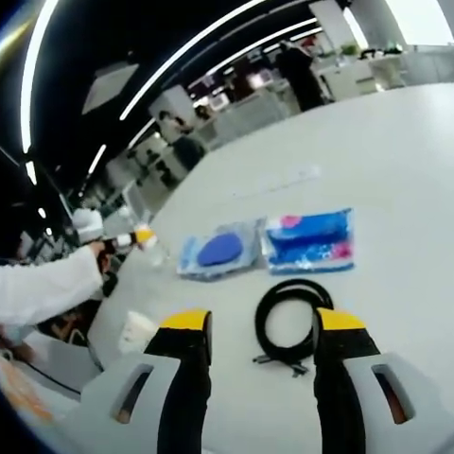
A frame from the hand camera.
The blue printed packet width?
about 13.5 cm
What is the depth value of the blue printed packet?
about 27.7 cm
